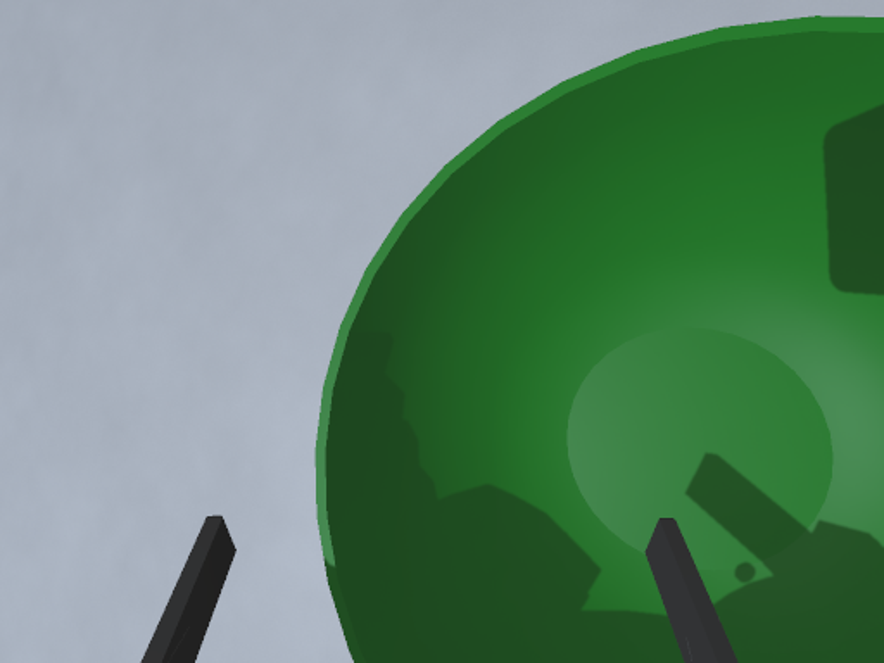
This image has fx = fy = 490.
the bowl near [627, 368] L/R of the gripper	right
the surface at [508, 406] left or right of hand	right
the surface at [71, 544] side relative to gripper (left/right)	left
left/right shift for the surface at [408, 508] (centimeters; use signs: + is right)	-1.0
